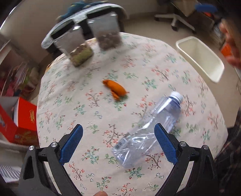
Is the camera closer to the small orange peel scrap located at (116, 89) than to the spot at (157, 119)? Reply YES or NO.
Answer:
NO.
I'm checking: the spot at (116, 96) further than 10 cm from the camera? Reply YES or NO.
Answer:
YES.
